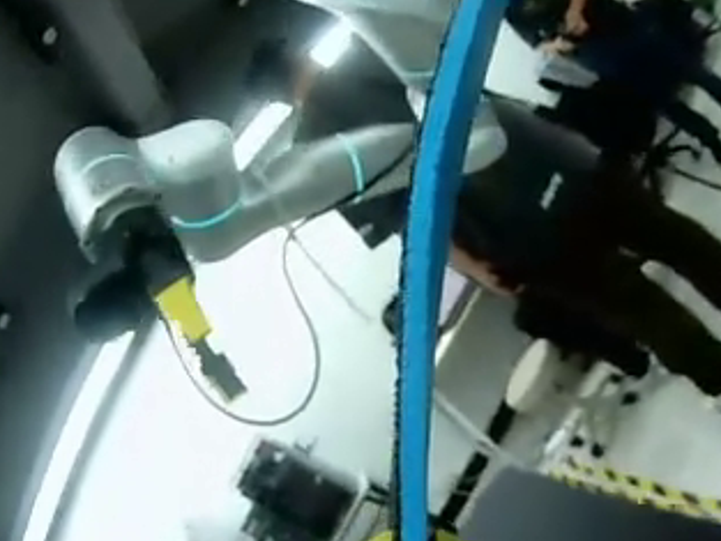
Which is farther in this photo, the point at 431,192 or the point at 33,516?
the point at 33,516

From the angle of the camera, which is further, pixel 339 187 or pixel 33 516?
pixel 33 516

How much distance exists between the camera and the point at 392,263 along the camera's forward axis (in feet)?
10.726

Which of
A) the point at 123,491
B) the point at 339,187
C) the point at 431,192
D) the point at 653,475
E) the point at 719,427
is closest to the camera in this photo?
the point at 431,192

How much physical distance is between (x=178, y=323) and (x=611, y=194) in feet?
3.743

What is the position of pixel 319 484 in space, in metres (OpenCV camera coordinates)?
(-0.247, 1.155, 2.467)

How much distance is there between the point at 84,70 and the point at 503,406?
3.193 metres

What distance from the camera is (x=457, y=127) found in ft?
0.270

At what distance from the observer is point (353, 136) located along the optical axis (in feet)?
2.329

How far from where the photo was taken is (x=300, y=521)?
2433mm

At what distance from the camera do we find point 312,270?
3235 mm

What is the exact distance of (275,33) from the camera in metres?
3.338

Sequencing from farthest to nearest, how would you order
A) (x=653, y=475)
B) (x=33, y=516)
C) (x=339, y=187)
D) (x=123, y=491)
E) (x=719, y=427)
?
(x=123, y=491) → (x=33, y=516) → (x=653, y=475) → (x=719, y=427) → (x=339, y=187)

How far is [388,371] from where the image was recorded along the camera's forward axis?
3046 mm

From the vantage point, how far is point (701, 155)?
2.280 meters

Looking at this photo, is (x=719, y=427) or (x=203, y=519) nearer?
(x=719, y=427)

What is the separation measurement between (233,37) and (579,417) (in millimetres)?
3415

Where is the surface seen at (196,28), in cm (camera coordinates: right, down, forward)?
(-123.9, -182.6, 316.8)

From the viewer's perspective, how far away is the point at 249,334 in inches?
122.04

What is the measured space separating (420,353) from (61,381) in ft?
11.851

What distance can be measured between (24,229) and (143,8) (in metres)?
1.555

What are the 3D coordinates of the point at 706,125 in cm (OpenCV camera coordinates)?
(173.7, -84.3, 199.0)

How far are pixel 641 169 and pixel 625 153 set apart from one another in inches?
7.50
